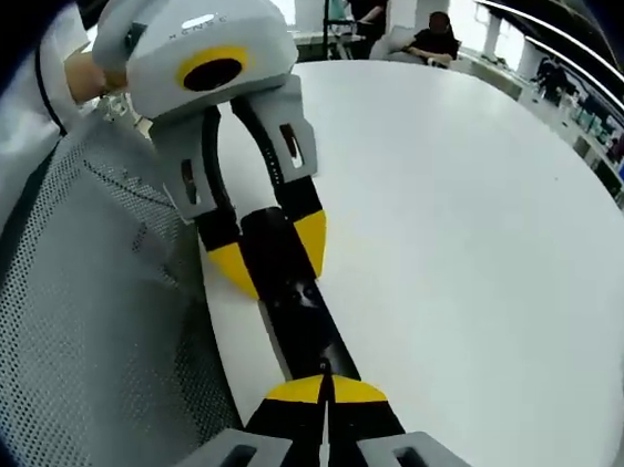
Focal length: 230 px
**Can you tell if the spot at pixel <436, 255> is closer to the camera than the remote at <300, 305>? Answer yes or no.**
no

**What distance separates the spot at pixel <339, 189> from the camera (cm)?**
22.6

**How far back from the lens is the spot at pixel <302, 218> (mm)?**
145

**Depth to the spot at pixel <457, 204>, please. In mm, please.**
210

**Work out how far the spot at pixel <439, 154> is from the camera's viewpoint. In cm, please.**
26.4

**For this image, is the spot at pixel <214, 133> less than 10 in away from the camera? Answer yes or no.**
yes

